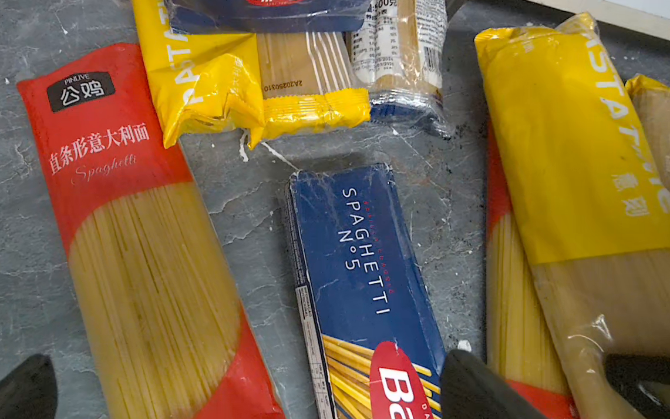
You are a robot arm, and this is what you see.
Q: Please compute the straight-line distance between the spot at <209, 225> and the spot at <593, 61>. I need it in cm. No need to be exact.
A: 26 cm.
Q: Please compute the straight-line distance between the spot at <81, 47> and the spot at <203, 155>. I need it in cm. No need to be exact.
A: 12 cm.
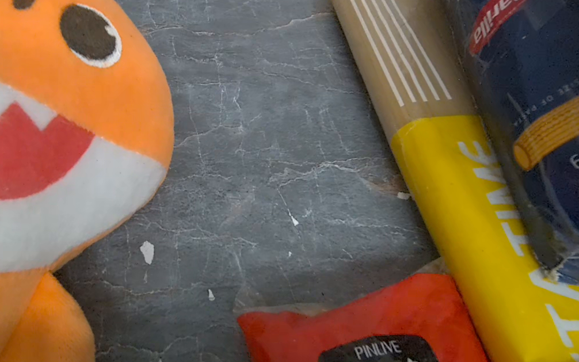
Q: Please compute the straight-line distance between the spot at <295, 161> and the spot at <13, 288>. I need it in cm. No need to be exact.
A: 15 cm.
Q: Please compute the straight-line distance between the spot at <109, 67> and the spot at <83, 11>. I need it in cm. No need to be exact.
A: 2 cm.
